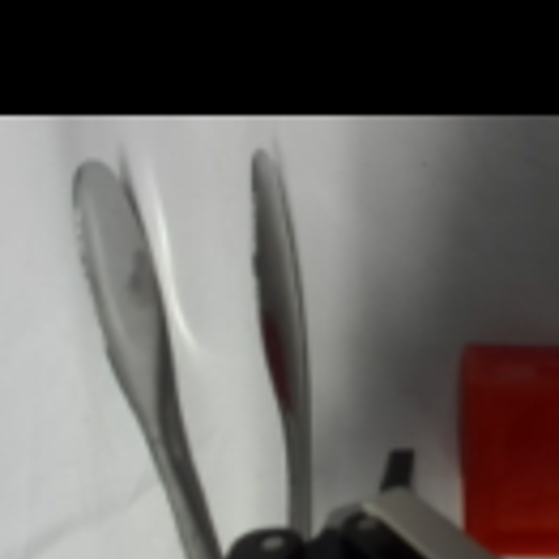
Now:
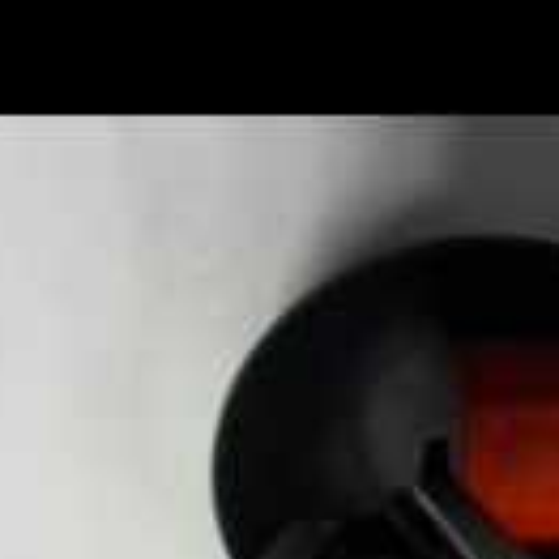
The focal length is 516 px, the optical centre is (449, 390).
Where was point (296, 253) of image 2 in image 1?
out of view
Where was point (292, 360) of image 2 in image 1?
out of view
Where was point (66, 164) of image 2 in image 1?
out of view
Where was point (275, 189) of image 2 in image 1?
out of view
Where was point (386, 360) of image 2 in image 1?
out of view
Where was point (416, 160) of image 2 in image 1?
out of view
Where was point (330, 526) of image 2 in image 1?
on the gripper
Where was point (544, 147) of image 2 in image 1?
out of view
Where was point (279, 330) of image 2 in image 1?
out of view
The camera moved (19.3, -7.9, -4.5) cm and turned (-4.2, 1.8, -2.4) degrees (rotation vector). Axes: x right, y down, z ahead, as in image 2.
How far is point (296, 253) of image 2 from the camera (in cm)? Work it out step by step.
In image 1: out of view, so can't triangulate
Depth by eye ≈ 20.0 cm
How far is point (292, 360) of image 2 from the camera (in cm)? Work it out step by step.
In image 1: out of view, so can't triangulate
Depth by eye ≈ 17.1 cm
